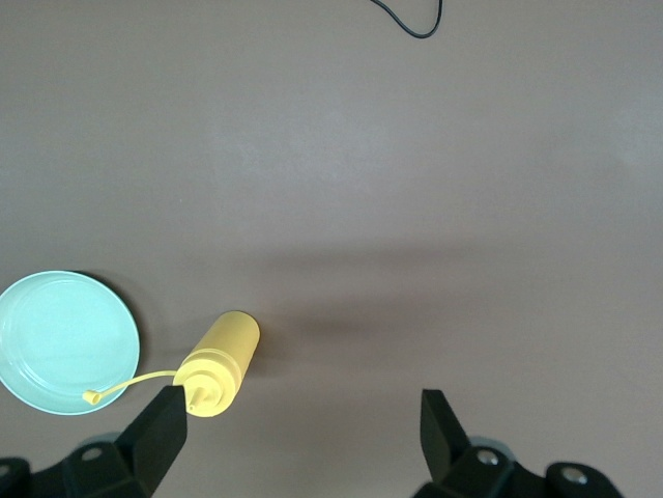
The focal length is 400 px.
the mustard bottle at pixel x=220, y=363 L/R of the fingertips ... left
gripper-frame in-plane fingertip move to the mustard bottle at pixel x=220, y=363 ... 99 mm to the left, 76 mm down
